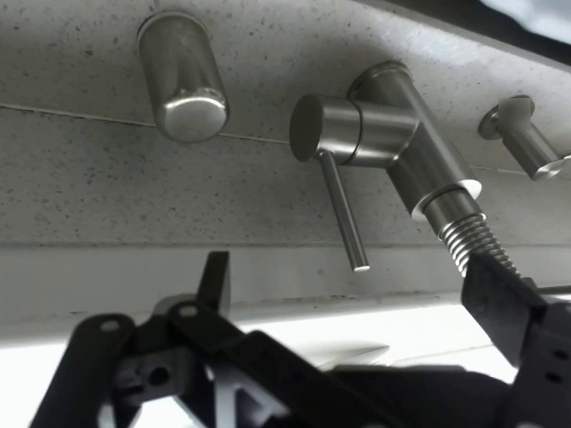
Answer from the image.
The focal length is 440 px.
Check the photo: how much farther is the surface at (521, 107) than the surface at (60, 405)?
around 342 mm
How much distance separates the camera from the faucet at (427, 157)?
around 291 mm
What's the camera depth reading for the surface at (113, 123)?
around 298 mm
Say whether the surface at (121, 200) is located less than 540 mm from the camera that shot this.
yes
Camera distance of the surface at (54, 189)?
around 247 mm
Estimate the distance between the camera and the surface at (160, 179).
around 286 mm
